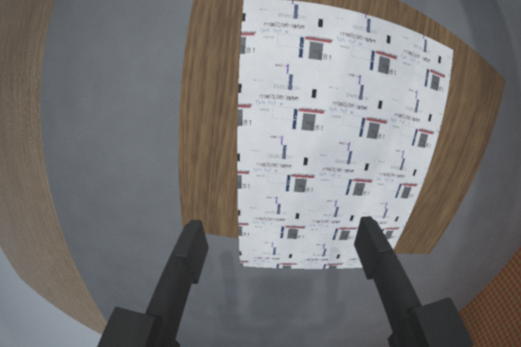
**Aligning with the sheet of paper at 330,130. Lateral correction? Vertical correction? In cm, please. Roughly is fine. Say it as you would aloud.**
five centimetres to the right and five centimetres up

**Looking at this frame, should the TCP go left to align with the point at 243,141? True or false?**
true

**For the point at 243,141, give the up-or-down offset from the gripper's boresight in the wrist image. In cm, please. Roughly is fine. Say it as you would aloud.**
four centimetres up

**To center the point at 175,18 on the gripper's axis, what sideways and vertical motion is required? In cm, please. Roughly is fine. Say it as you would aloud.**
nine centimetres to the left and sixteen centimetres up

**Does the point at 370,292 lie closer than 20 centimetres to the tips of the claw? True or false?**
false

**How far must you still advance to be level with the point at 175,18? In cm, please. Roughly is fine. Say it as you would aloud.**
eight centimetres

